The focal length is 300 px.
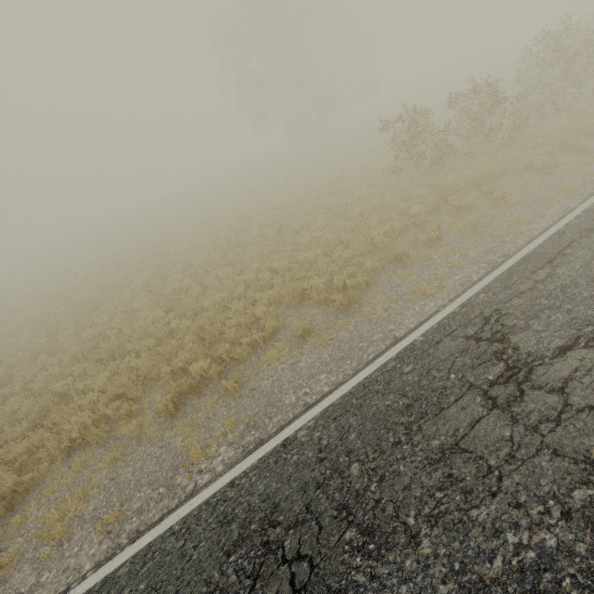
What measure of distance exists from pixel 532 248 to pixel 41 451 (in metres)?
11.8

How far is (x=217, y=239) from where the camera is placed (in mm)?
15023

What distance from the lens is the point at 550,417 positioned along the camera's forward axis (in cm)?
369

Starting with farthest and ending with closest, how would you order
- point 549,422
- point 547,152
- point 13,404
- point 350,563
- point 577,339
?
point 547,152, point 13,404, point 577,339, point 549,422, point 350,563

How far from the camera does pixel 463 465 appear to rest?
3.60m

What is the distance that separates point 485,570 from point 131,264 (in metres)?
18.7

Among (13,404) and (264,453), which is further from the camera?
(13,404)

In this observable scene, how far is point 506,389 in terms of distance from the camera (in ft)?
13.7

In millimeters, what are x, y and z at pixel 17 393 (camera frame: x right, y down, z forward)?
(-8995, 3088, 9547)

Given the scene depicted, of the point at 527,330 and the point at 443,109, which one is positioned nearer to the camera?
the point at 527,330

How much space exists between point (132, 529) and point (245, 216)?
14.9 meters

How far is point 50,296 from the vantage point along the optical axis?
57.6 ft

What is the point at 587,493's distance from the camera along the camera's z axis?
3021mm

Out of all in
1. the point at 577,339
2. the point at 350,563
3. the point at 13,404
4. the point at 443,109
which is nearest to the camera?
the point at 350,563

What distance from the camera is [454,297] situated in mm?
6266

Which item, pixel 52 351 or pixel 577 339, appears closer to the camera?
pixel 577 339

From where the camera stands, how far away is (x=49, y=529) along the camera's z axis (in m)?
5.16

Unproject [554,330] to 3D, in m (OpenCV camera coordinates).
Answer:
(4.03, 0.53, 4.65)

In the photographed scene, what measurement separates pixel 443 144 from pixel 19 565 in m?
16.9

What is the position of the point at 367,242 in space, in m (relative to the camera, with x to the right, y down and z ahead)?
(2.28, -1.77, 9.68)
